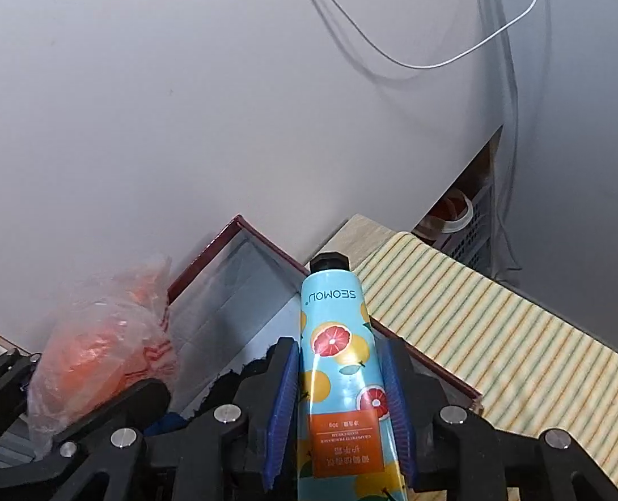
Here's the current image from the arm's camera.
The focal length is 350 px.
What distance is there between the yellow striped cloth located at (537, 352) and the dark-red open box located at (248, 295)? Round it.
8in

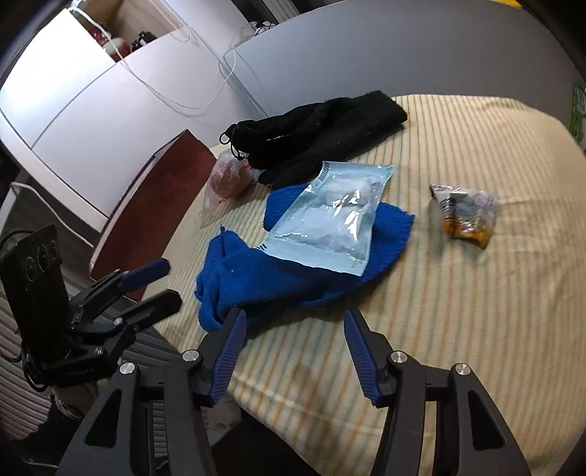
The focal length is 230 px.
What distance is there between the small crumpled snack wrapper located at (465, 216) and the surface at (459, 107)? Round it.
8in

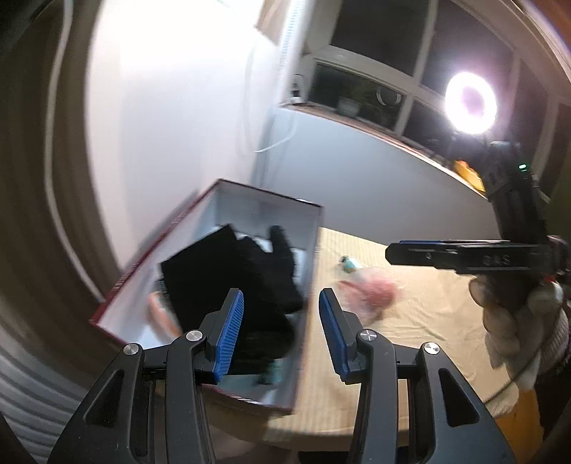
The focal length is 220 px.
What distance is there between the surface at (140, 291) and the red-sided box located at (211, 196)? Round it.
8in

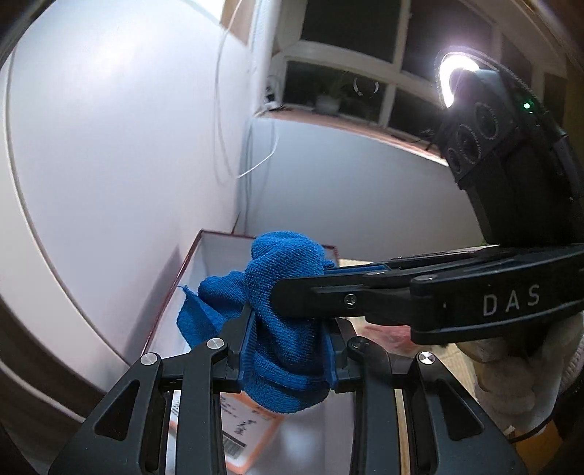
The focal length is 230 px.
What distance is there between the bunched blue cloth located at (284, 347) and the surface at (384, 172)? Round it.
27in

